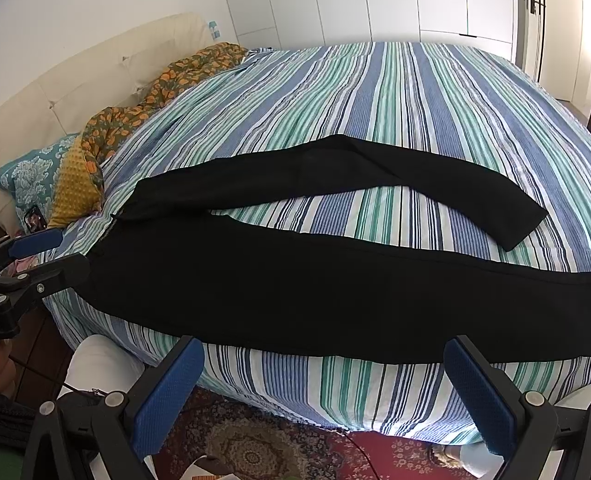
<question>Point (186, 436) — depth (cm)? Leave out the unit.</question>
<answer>63.2</answer>
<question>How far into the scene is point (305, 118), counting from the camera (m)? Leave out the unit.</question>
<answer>0.690</answer>
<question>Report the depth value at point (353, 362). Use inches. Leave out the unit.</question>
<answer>10.1</answer>
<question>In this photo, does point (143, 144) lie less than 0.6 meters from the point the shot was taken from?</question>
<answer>no</answer>
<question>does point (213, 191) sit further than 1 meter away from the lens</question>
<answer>no</answer>
